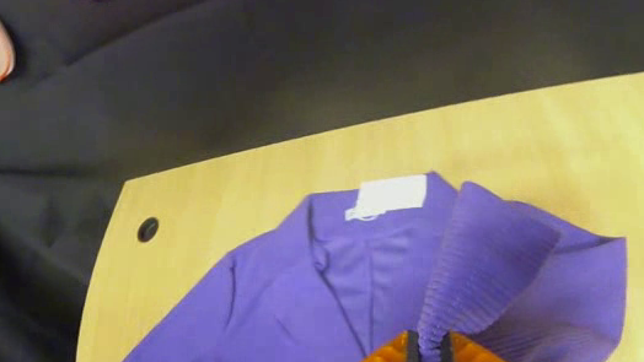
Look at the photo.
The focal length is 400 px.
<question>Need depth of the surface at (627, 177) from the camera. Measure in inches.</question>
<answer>That's 14 inches.</answer>
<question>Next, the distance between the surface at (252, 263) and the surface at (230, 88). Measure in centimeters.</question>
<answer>Looks like 26 centimeters.</answer>
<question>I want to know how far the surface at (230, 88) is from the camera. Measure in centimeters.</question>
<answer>About 51 centimeters from the camera.</answer>
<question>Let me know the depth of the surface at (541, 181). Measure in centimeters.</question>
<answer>Close to 42 centimeters.</answer>
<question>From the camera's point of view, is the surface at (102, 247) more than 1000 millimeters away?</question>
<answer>no</answer>
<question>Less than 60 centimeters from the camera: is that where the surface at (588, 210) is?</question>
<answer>yes</answer>
